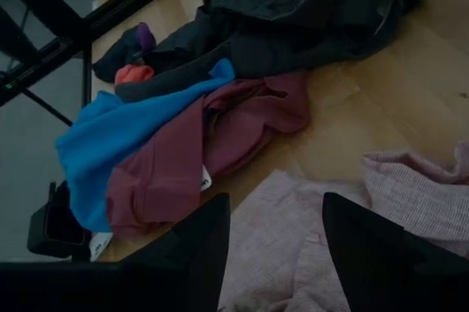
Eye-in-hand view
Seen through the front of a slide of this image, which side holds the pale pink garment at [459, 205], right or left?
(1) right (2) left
1
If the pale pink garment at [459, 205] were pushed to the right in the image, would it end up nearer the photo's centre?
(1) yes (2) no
2
